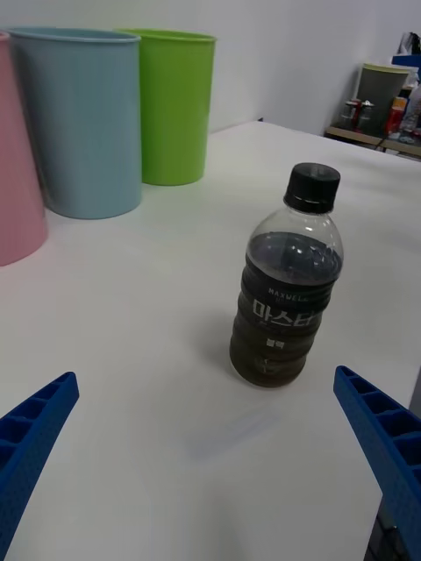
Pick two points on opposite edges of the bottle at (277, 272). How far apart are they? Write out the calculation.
True size ≈ 6.3 cm
Edge pixels: (245, 266), (334, 284)
Size in the image = √((334 - 245)² + (284 - 266)²) = 91 px
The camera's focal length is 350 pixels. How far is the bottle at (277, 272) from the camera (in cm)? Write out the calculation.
Depth = focal length × true size / size in the image = 350 × 6.3 / 91 = 24.2 cm
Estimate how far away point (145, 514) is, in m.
0.218
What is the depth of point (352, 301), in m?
0.397
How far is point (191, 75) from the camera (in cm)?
52.0
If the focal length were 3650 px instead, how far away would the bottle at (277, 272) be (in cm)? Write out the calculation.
Depth = focal length × true size / size in the image = 3650 × 6.3 / 91 = 252.7 cm
